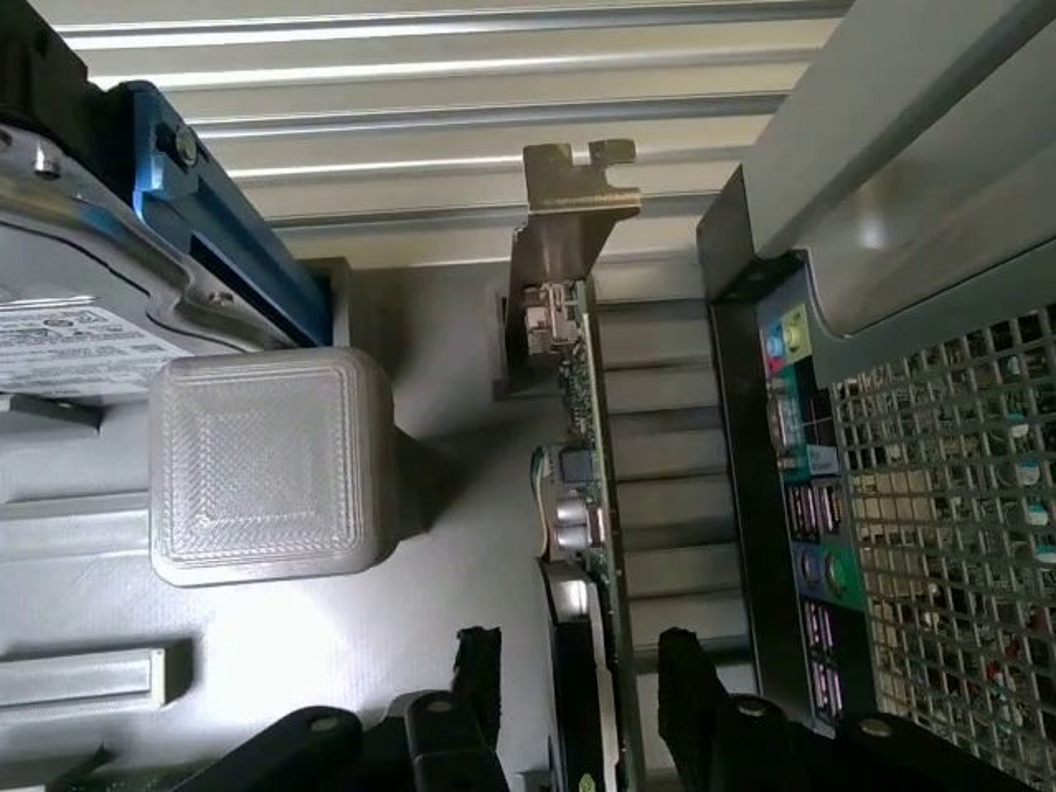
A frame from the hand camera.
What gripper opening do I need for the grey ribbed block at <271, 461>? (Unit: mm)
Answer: 30 millimeters.
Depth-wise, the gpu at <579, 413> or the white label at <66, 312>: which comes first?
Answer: The white label.
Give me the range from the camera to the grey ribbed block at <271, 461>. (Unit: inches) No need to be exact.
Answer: 3 inches.
